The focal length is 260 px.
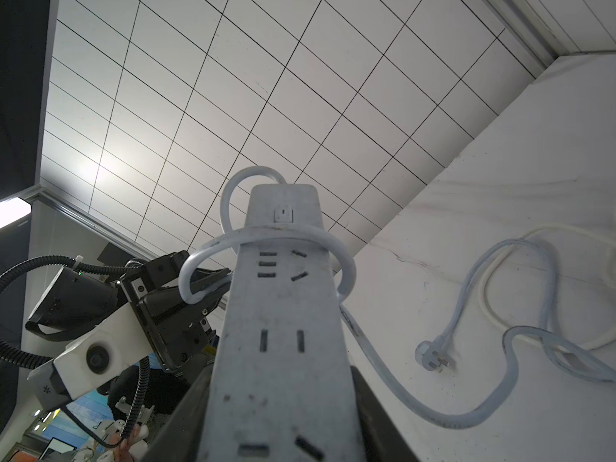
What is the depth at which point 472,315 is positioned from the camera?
404 mm

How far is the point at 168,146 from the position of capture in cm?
67.7

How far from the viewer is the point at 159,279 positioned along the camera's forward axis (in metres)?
0.246

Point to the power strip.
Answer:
(282, 319)

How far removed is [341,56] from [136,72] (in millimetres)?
492

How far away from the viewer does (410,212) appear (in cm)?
66.3

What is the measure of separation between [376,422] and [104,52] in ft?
2.763

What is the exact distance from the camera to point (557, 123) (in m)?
0.459

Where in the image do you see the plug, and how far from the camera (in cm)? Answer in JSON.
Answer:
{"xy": [434, 359], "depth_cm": 40.9}

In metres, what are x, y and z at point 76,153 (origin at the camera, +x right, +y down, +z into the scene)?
(-0.677, -0.213, 0.687)

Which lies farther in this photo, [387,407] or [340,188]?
[340,188]

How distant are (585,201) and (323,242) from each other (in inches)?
16.45

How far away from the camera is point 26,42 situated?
1.535 meters

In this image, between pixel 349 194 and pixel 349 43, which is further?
pixel 349 194

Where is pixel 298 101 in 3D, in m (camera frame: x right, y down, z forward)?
(-0.025, -0.291, 0.622)

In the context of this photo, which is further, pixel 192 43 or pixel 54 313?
pixel 192 43

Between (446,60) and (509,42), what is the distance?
4.39 inches

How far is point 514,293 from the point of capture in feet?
1.224

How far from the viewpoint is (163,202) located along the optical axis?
0.758m
